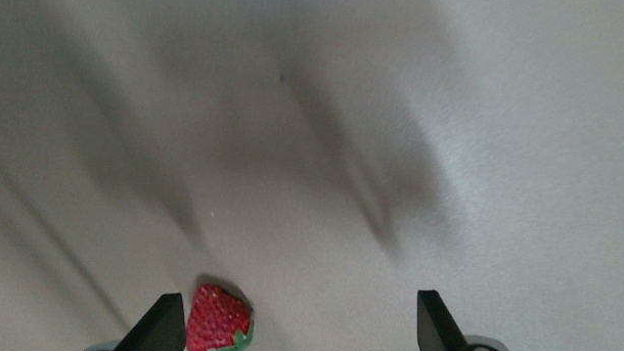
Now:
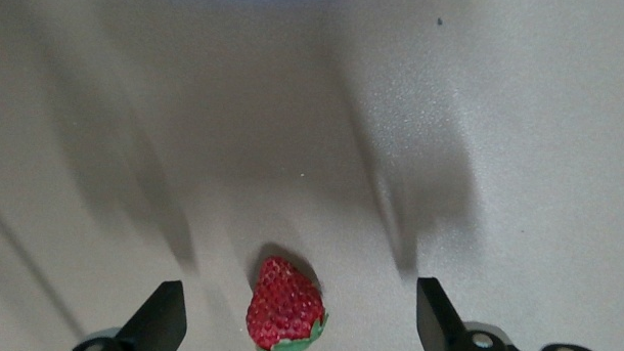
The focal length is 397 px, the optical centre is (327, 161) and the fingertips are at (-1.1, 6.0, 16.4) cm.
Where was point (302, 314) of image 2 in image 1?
[224, 326]
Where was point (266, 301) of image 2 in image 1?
[195, 320]
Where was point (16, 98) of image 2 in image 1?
out of view
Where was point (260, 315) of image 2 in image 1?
[191, 332]
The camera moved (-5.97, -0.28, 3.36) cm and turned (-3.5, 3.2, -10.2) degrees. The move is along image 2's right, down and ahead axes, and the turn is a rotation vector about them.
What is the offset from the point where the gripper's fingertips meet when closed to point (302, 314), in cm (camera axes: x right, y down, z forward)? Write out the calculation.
Match in image 1: (224, 326)
Lens distortion: small
Without the rotation = (224, 326) rotated by (3.5, -3.2, 10.2) degrees = (177, 279)
Parallax in x = 177 - 302 = -125 px
Pixels from centre = 177 - 327 = -150 px
Depth = (focal length × move right - pixels from centre × move ahead) / parallax = (397 × (-5.97) - (-150) × 3.36) / (-125) = (-2370.09 - (-504)) / (-125) = -1866.09 / (-125) = 14.9 cm
Right of the camera = (x - centre x) × depth / focal length = (302 - 327) × 14.9 / 397 = -0.9 cm
Down from the camera = (y - centre y) × depth / focal length = (314 - 161) × 14.9 / 397 = 5.7 cm
From the fingertips = (right, down, depth) - fingertips = (-0.9, 5.7, 14.9) - (-1.1, 6.0, 16.4) = (0.2, -0.3, -1.5) cm
If I closed now, would that point be between the fingertips? yes
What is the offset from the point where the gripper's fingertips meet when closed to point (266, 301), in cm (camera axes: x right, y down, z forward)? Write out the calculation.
Match in image 1: (195, 320)
Lens distortion: small
Without the rotation = (195, 320) rotated by (3.5, -3.2, 10.2) degrees = (149, 268)
Parallax in x = 149 - 266 = -117 px
Pixels from centre = 149 - 327 = -178 px
Depth = (focal length × move right - pixels from centre × move ahead) / parallax = (397 × (-5.97) - (-178) × 3.36) / (-117) = (-2370.09 - (-598.08)) / (-117) = -1772.01 / (-117) = 15.1 cm
Right of the camera = (x - centre x) × depth / focal length = (266 - 327) × 15.1 / 397 = -2.3 cm
Down from the camera = (y - centre y) × depth / focal length = (301 - 161) × 15.1 / 397 = 5.3 cm
From the fingertips = (right, down, depth) - fingertips = (-2.3, 5.3, 15.1) - (-1.1, 6.0, 16.4) = (-1.2, -0.7, -1.3) cm
If I closed now, would that point be between the fingertips? yes
